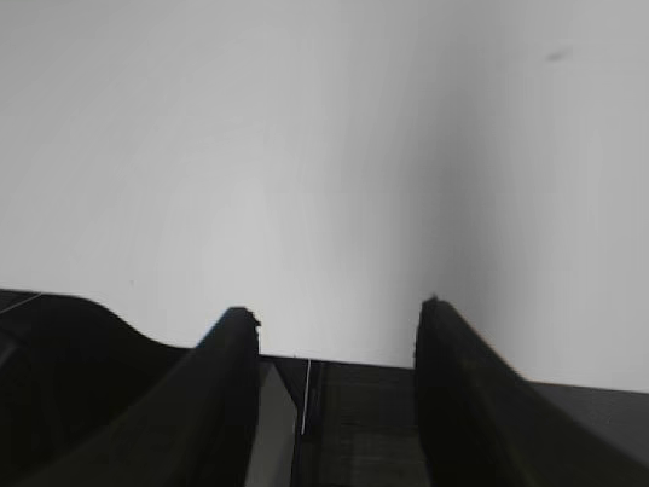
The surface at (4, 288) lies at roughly 344 mm from the camera.
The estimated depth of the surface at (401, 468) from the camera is 1188 mm.
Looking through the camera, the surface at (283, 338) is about 338 mm away.
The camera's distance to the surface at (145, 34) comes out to 320 mm.
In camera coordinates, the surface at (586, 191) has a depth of 316 mm.
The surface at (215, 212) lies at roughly 330 mm from the camera.
